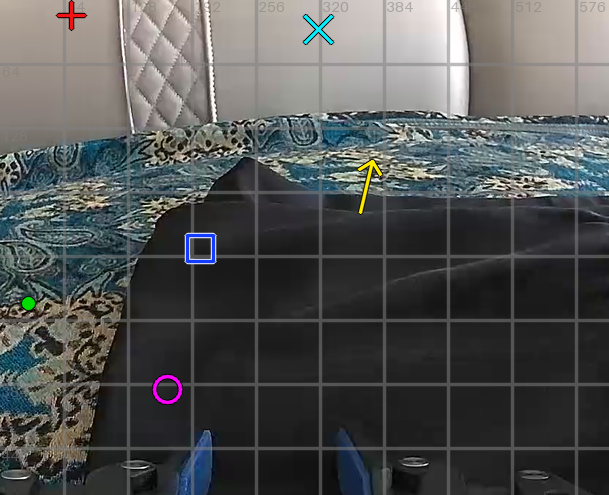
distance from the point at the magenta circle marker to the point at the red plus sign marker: 471 millimeters.
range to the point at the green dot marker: 263 millimeters.
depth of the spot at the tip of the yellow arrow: 427 millimeters.
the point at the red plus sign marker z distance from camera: 491 millimeters.
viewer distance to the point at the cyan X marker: 538 millimeters.
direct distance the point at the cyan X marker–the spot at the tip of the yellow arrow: 197 millimeters.
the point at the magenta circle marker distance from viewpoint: 172 millimeters.
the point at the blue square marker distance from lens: 236 millimeters.
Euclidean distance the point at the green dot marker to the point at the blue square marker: 108 millimeters.
